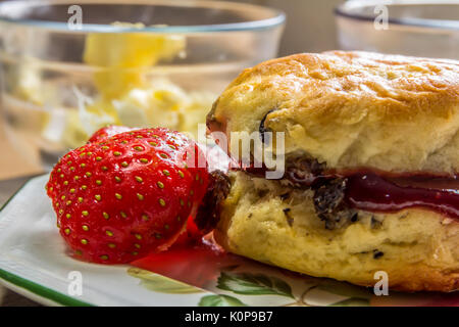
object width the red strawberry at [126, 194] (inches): 1.3
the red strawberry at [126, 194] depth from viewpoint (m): 0.195
